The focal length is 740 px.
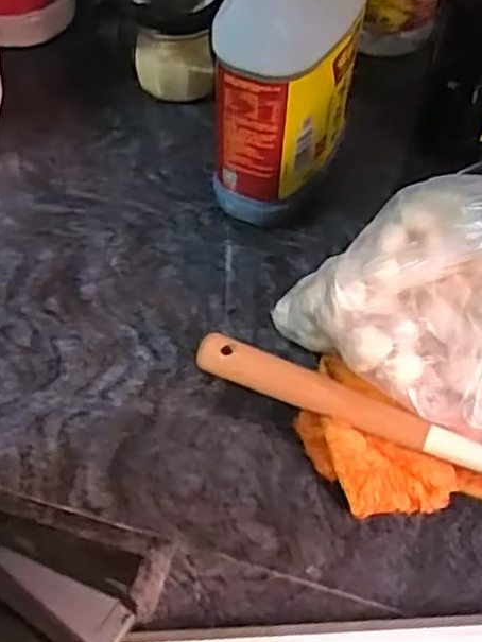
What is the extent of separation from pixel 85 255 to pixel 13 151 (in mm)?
133

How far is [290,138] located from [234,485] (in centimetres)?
22.5

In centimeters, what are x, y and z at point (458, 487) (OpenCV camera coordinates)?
(12.2, 9.4, 42.9)

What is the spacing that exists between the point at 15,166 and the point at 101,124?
0.084m

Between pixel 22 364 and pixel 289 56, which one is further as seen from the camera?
pixel 22 364

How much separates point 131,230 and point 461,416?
0.904 feet

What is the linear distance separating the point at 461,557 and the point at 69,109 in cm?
47.2

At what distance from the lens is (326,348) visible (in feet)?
1.572

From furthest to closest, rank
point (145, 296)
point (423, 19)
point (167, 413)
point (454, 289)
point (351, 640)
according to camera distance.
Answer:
point (423, 19) → point (145, 296) → point (167, 413) → point (454, 289) → point (351, 640)

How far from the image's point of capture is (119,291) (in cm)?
52.4

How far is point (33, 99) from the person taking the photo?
25.45 inches

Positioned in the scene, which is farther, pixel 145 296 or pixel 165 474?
pixel 145 296

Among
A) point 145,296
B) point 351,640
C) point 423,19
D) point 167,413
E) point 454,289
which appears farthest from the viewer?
point 423,19

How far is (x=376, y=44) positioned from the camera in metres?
0.659

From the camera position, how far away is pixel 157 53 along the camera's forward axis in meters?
0.611

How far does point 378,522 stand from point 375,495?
1.7cm

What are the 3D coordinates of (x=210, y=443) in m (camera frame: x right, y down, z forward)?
(-0.019, 0.075, 0.458)

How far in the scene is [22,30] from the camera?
2.209 feet

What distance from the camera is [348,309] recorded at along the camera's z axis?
1.365ft

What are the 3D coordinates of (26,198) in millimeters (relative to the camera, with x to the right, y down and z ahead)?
(-169, -96, 571)

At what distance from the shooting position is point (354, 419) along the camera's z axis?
0.432 metres

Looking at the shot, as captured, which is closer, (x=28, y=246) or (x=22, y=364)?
(x=22, y=364)

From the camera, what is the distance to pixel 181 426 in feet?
1.515
